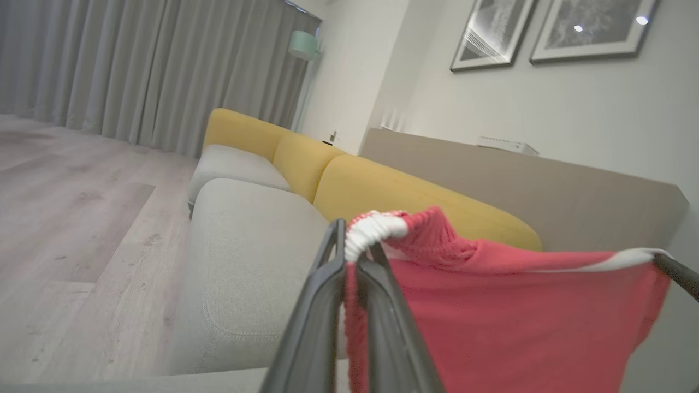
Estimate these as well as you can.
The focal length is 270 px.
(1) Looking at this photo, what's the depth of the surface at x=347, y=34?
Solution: about 254.1 centimeters
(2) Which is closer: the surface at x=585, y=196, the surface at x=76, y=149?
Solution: the surface at x=585, y=196
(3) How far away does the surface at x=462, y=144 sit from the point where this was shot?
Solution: about 119.2 centimeters
